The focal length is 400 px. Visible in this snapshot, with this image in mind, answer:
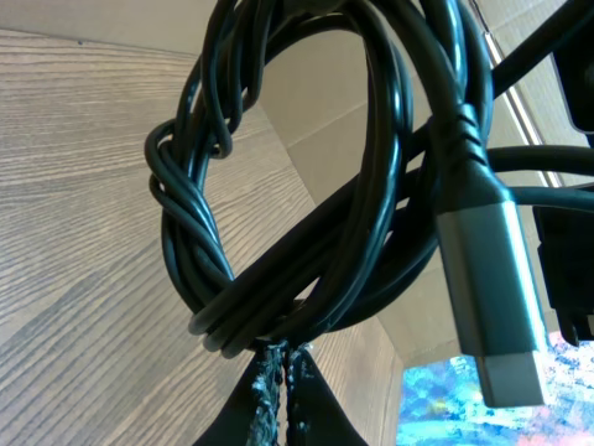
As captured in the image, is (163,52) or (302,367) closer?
(302,367)

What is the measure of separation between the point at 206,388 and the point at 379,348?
0.54 m

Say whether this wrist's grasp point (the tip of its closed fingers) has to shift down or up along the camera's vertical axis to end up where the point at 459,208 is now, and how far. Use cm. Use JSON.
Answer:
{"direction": "up", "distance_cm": 3.6}

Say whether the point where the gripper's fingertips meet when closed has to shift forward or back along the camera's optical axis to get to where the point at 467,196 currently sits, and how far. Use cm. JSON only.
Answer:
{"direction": "back", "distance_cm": 2.2}

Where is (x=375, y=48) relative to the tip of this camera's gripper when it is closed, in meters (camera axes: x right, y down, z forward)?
(0.022, -0.077, 0.004)

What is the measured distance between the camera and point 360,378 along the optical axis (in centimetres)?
74.2

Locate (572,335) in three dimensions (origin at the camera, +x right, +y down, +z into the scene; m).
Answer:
(0.114, 0.046, 0.167)

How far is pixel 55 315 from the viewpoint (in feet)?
1.05

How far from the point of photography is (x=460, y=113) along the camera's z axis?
0.268 feet

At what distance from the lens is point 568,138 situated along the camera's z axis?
2.405 ft

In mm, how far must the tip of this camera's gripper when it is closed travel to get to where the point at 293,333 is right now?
8

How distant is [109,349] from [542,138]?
782 millimetres

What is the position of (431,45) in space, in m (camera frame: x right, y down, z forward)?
(0.029, -0.039, 0.089)

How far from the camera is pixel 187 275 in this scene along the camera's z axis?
12.2cm

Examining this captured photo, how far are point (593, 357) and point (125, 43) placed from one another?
1.05 metres

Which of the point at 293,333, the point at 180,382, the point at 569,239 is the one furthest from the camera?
the point at 180,382

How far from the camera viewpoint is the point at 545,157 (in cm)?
9.1

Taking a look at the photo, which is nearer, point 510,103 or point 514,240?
point 514,240

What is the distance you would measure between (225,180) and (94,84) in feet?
0.75

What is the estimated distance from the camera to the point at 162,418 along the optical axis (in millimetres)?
363

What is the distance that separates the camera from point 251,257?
1.971 ft

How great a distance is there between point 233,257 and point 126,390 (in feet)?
0.80

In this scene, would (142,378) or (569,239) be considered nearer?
(569,239)

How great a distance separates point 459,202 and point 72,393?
33.8cm

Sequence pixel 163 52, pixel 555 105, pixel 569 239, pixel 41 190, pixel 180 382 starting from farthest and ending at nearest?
pixel 555 105 → pixel 163 52 → pixel 180 382 → pixel 41 190 → pixel 569 239

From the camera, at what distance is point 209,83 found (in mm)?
117

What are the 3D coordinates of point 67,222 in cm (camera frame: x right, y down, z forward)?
(-21.1, -0.1, 36.3)
